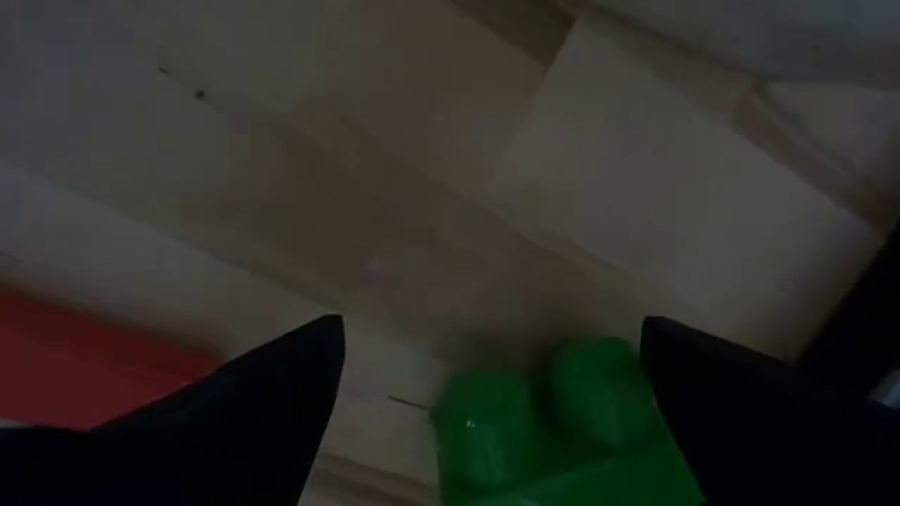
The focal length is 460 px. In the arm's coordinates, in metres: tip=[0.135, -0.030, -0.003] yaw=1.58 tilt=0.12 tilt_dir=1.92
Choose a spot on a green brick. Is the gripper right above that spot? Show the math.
Green brick: at (554, 420)
Going straight down, the gripper lands at: (489, 312)
Gap right in the picture: about 0.013 m
Gap up in the picture: about -0.020 m
Picture right, in the arm's axes = (cos(yaw), sin(yaw)) = (cos(1.58), sin(1.58)) = (-0.009, 1.000)
Picture up, in the arm's axes = (-sin(yaw), cos(yaw)) = (-1.000, -0.009)
Move = gap right * picture right + gap up * picture up = 0.013 * (-0.009, 1.000) + (-0.020) * (-1.000, -0.009) = (0.020, 0.013) m
Goal = tip + move = (0.135, -0.030) + (0.020, 0.013) = (0.155, -0.017) m
Distance to move = sqrt(0.020^2 + 0.013^2) = 0.024 m
Lined up (within 0.02 m)? 0.024 >= 0.02, so no
